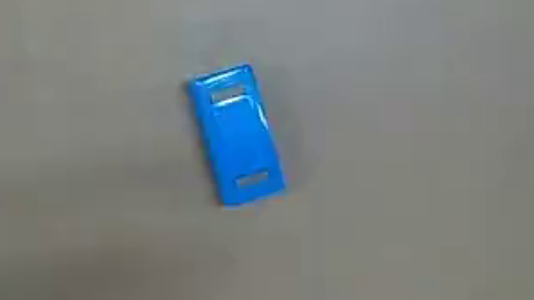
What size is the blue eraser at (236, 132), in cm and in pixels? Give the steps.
True size ≈ 10.6 cm
Edge pixels: (219, 72), (255, 198)
Size in the image = √((255 - 219)² + (198 - 72)²) = 131 px
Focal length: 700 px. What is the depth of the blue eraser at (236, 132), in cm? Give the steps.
Depth = focal length × true size / size in the image = 700 × 10.6 / 131 = 56.6 cm
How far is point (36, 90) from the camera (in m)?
0.592
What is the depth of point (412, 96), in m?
0.593
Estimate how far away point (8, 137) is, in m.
0.594
